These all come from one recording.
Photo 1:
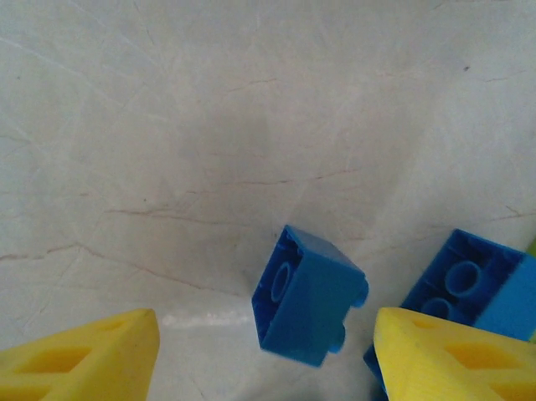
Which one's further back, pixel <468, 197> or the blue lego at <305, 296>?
pixel <468, 197>

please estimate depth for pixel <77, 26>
10.0 centimetres

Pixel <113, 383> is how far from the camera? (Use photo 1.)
6.7 centimetres

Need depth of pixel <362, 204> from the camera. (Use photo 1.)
12.1 centimetres

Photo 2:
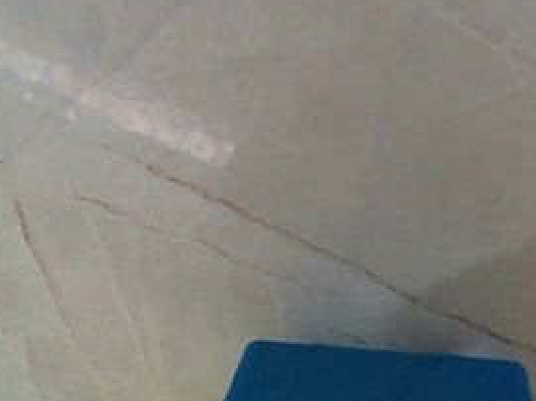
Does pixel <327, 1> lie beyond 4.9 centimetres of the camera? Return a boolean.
true

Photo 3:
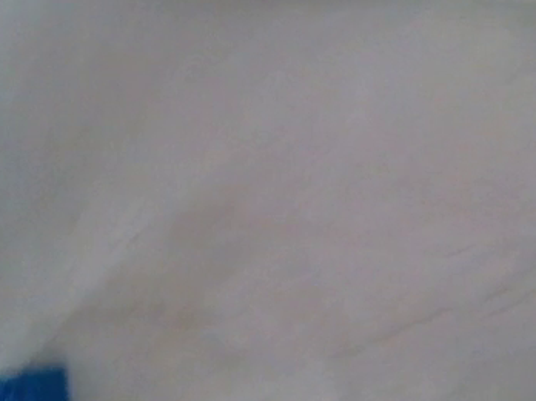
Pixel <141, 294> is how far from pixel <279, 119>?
9.2 centimetres

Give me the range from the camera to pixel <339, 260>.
20.8 centimetres

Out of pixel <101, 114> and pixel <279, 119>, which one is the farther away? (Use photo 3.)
pixel <101, 114>

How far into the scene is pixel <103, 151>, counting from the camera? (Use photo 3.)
27.2 centimetres

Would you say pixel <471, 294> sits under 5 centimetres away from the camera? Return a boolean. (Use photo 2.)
false

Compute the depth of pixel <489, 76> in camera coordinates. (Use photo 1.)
11.8 centimetres

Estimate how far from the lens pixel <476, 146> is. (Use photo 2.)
8.3 centimetres

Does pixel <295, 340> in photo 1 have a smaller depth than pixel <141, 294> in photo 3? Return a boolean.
true

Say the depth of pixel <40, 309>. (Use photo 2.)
10.4 centimetres

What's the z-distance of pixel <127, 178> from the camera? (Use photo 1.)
11.0 centimetres

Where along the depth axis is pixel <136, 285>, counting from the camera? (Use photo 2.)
10.0 centimetres

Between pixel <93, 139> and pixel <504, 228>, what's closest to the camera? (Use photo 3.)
pixel <504, 228>

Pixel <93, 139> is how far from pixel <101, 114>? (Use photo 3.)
1.1 centimetres

